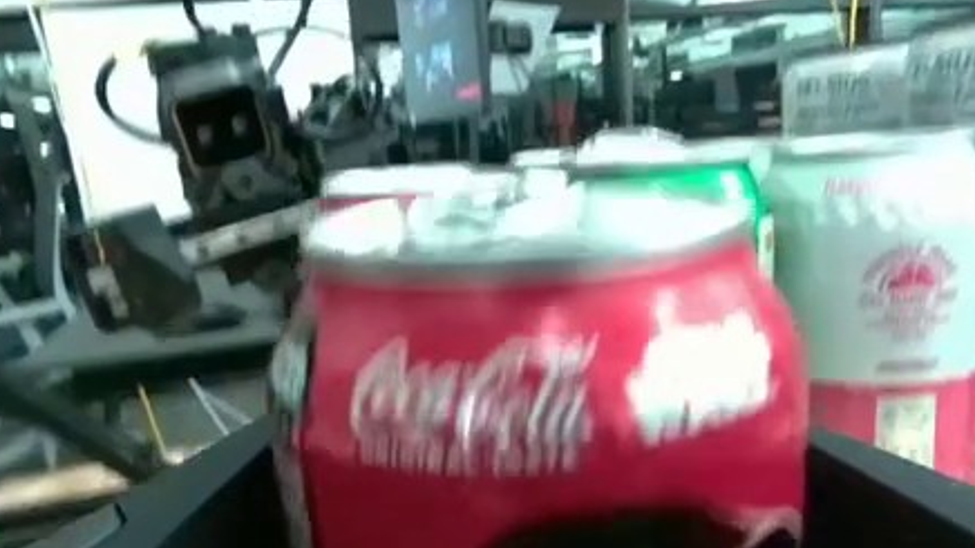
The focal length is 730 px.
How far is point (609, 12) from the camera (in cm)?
339.7
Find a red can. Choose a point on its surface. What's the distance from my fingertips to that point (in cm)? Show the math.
Where the fingertips would meet: at (553, 439), depth ≈ 10.9 cm
Red can: at (542, 383), depth ≈ 6.9 cm
Forward = object depth - fingertip depth = 6.9 - 10.9 = -4.0 cm
Right of the fingertips ≈ -0.5 cm
Down from the fingertips ≈ -1.2 cm
Total distance = √(forward² + right² + down²) = √((-4.0)² + (-0.5)² + (-1.2)²) = 4.2 cm
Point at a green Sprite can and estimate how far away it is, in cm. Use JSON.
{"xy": [640, 157], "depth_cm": 18.9}
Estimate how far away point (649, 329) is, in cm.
7.2
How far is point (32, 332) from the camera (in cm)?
273.3
